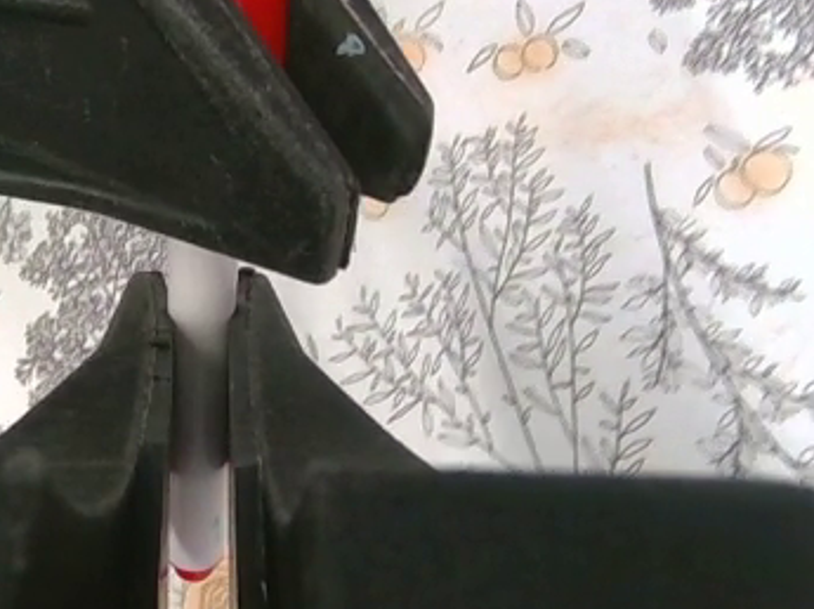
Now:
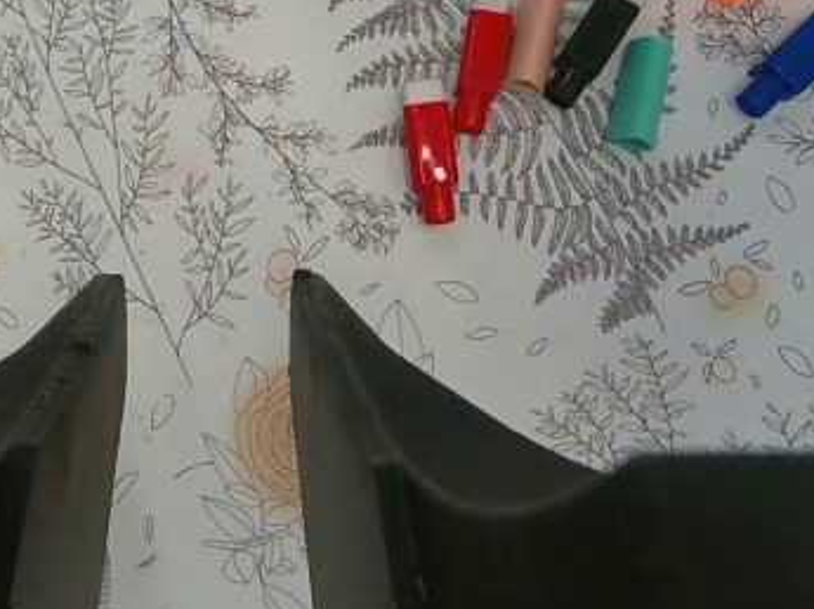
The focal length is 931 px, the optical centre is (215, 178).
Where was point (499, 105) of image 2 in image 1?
out of view
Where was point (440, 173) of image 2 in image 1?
out of view
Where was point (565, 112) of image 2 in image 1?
out of view
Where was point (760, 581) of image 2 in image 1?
on the gripper
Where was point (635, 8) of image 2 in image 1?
out of view
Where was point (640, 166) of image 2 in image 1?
out of view
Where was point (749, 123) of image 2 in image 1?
out of view
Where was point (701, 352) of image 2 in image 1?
out of view
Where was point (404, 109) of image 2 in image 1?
out of view
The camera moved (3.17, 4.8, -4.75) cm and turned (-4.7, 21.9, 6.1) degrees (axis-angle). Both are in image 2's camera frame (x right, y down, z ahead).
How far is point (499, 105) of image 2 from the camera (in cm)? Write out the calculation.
Match in image 1: out of view, so can't triangulate
Estimated depth ≈ 26.8 cm
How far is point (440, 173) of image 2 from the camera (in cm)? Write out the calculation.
Match in image 1: out of view, so can't triangulate
Estimated depth ≈ 25.6 cm
